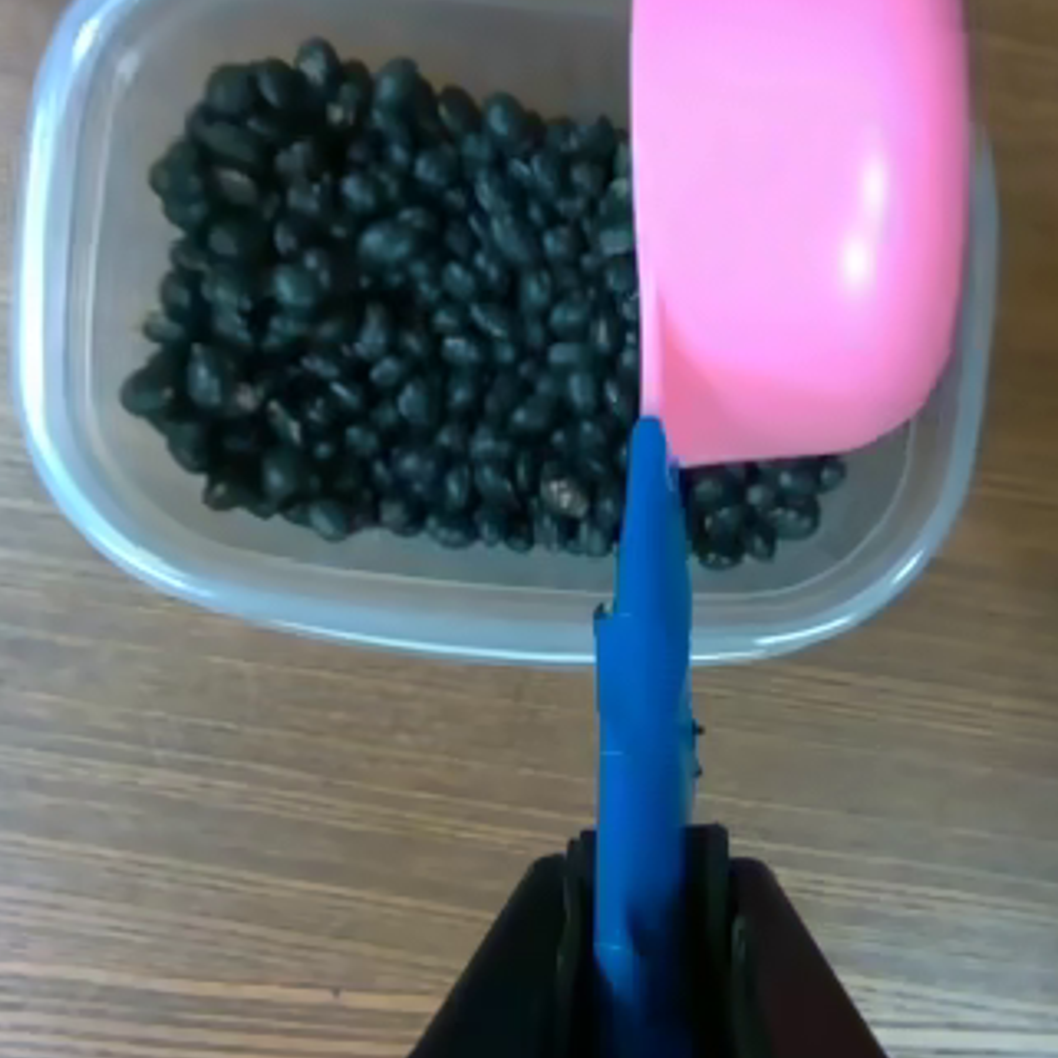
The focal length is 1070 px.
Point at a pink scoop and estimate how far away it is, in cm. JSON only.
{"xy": [802, 37], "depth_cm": 10.6}
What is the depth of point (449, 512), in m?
0.21
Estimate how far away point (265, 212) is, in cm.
18.8
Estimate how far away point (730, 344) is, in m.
0.11
